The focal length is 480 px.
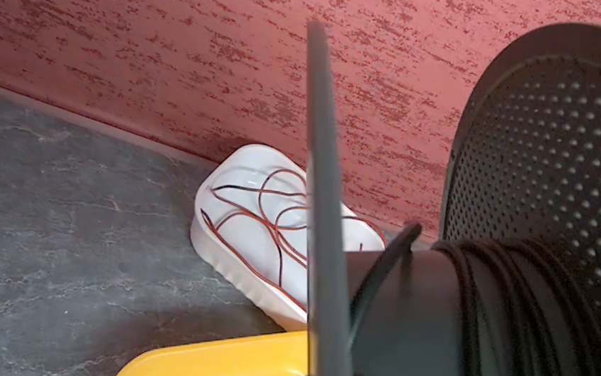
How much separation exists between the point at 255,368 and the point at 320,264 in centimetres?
48.3

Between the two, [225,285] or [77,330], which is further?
[225,285]

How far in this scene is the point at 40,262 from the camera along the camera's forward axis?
1.675ft

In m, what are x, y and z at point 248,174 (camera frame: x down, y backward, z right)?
(-0.019, -0.633, -0.066)

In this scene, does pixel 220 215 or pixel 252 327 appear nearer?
pixel 252 327

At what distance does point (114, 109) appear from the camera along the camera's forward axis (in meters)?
0.635

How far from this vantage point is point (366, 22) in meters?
0.511

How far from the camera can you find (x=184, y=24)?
53.1cm

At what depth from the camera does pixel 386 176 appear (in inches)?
27.46

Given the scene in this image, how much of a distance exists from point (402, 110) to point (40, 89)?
46.1 centimetres

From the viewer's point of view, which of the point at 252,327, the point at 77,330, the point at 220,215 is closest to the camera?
the point at 77,330

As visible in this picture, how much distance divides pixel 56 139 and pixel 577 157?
60.0cm

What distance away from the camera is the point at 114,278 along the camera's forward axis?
0.534m

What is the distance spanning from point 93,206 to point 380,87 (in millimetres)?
361

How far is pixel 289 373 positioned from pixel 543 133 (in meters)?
0.480

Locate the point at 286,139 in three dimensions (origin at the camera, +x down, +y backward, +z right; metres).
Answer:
(-0.064, -0.656, -0.018)

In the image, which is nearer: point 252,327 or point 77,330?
point 77,330

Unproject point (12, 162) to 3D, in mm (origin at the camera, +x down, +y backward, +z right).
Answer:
(-30, -553, -320)

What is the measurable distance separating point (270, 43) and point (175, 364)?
12.75 inches

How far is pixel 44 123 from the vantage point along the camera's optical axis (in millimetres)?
596

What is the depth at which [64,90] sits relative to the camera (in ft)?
2.020

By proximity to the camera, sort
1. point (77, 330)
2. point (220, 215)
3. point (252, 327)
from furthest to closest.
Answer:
point (220, 215) → point (252, 327) → point (77, 330)

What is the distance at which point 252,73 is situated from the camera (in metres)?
0.576
